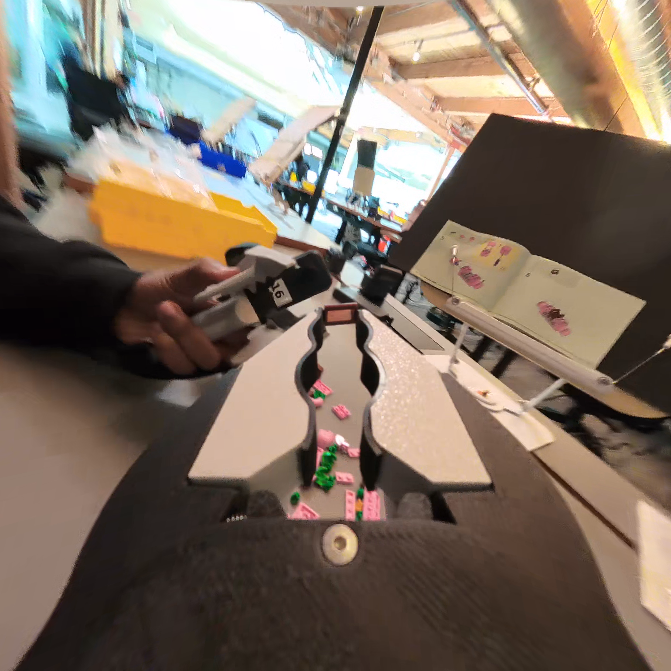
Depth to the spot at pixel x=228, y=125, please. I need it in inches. I'd say 85 inches.
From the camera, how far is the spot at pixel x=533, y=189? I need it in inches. The depth is 17 inches.
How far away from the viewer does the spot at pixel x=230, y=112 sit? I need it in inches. It's about 88 inches away.
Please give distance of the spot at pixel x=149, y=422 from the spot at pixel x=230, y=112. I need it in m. Estimated: 2.70 metres.
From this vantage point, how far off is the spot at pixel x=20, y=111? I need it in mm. Close to 2077 millimetres.
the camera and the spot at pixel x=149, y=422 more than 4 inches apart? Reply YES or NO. YES
